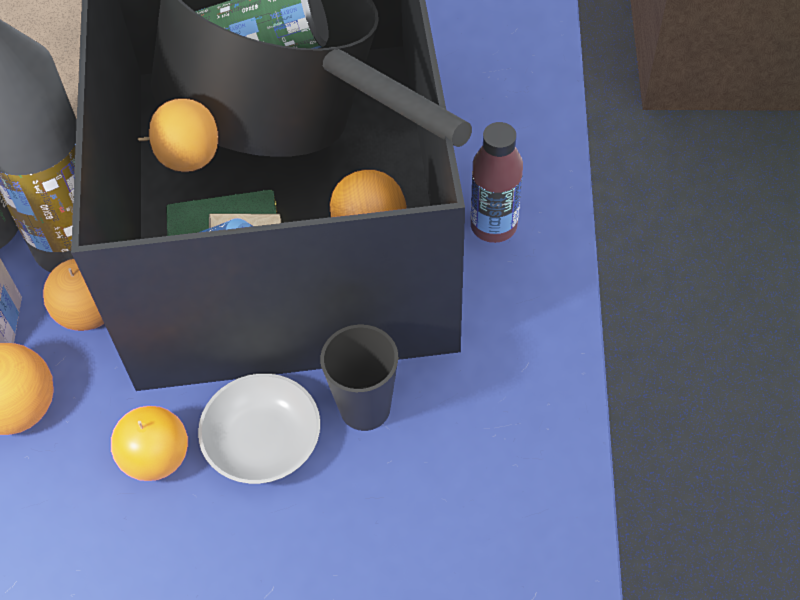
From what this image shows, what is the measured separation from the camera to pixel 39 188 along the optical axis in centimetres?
101.1

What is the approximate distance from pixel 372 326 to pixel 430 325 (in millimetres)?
66

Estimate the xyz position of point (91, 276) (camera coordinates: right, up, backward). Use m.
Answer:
(-0.240, 0.018, -0.896)

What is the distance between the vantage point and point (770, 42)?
2216 millimetres

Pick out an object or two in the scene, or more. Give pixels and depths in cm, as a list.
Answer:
- pot (282, 80): 101.2 cm
- cup (361, 368): 102.2 cm

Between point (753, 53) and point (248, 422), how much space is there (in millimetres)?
1581

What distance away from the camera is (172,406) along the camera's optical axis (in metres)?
1.04

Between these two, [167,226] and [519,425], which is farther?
[167,226]

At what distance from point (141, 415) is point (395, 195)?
287 mm

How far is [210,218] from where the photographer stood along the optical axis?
102.7 centimetres

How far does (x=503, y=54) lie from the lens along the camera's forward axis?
1.27m

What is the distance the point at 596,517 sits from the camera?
974 millimetres

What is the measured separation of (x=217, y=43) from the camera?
994 millimetres

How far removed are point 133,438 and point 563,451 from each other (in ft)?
1.21

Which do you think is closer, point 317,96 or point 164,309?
point 164,309

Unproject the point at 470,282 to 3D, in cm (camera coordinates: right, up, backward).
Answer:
(6.8, 1.7, -110.7)

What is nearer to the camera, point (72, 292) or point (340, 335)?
point (340, 335)

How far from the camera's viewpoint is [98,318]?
1.06 meters
